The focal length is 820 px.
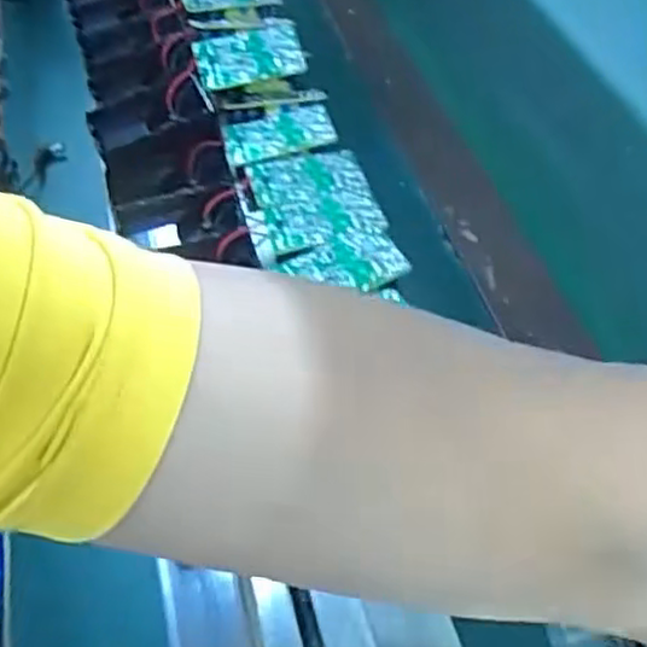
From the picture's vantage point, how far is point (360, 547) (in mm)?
187

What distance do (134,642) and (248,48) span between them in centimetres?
33.9

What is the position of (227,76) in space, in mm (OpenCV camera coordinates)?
(-58, -150, 496)

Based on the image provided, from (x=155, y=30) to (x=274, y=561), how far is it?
0.463 metres

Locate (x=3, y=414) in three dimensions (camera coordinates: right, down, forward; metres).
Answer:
(-0.066, 0.019, 0.174)

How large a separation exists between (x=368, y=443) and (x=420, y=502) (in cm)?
1.8

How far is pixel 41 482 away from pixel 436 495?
8.6 centimetres

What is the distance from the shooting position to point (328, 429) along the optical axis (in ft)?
0.607

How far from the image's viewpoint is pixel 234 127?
49.2cm

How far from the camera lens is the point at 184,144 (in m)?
0.501

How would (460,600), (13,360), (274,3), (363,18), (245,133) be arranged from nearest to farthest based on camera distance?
(13,360)
(460,600)
(245,133)
(274,3)
(363,18)

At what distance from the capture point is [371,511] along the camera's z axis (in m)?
0.184

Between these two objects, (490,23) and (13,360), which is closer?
(13,360)

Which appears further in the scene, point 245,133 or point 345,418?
point 245,133

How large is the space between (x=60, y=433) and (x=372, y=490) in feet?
0.223

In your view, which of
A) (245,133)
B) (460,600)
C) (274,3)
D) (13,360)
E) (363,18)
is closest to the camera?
(13,360)

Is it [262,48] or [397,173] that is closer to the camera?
[262,48]

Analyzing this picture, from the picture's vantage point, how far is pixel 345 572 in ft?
0.633

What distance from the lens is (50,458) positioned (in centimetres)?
17.9

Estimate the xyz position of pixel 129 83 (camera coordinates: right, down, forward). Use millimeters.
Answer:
(-123, -152, 522)

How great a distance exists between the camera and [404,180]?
0.574 m

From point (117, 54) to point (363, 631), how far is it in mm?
409

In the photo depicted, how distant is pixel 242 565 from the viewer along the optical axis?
19.9 centimetres
